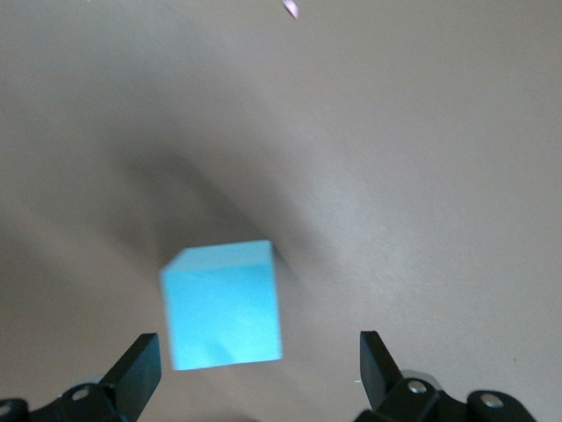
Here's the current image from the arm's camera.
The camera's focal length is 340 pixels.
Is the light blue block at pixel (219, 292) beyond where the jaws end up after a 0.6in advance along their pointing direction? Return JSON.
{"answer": true}

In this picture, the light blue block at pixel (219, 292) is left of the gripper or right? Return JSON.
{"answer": "left"}

